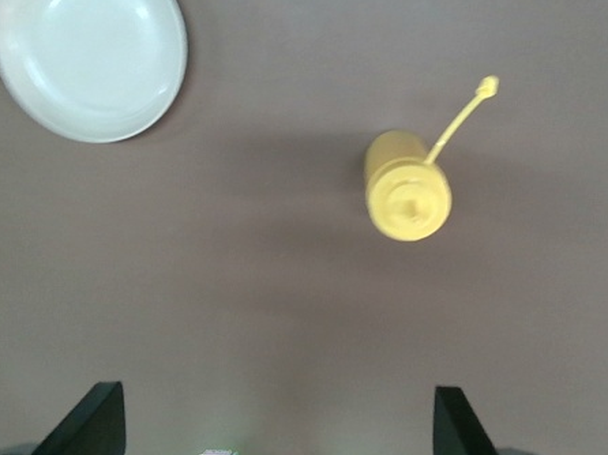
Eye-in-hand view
In this picture, how far from the camera is the bottle seen at [409, 199]? Reply in plain English. -> From where the picture was taken, the bottle seen at [409, 199] is about 0.396 meters away.
From the wrist camera view, is the bottle seen at [409, 199] on the gripper's left side? -> No.
how far is the bottle seen at [409, 199] off the gripper line vertically in the hand cam
Reply in plain English. -> In the end effector frame, the vertical misalignment between the approach axis and the bottle seen at [409, 199] is 0.038 meters up.
